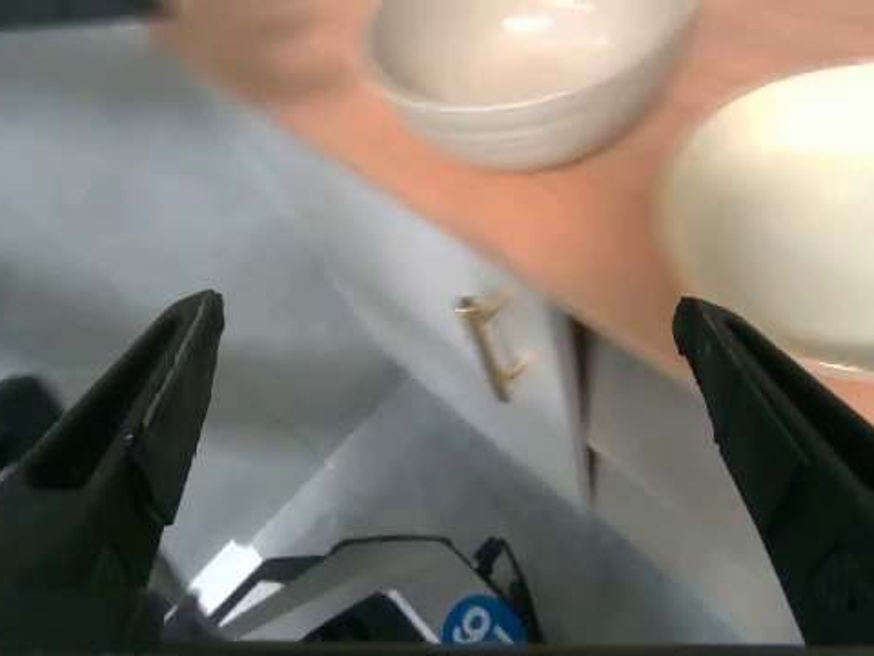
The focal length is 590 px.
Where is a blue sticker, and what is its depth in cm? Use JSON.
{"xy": [481, 622], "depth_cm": 70.0}
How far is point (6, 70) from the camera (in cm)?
54.7
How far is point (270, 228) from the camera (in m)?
0.814
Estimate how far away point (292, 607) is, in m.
0.779
